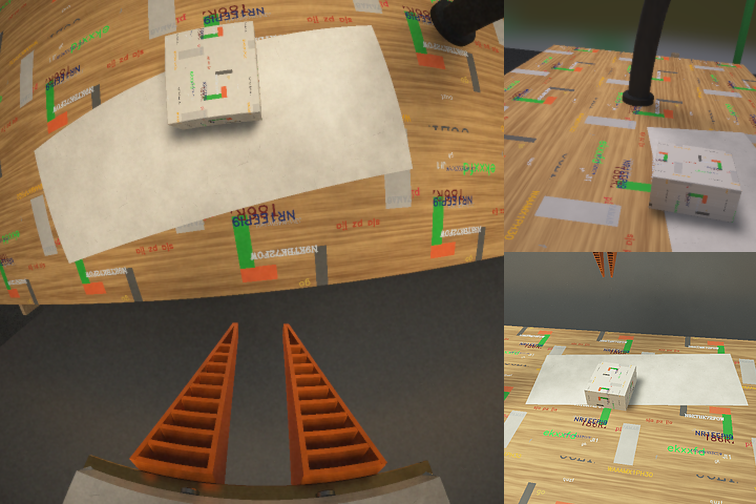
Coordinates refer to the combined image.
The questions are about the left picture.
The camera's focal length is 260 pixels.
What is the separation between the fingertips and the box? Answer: Distance is 28.4 centimetres.
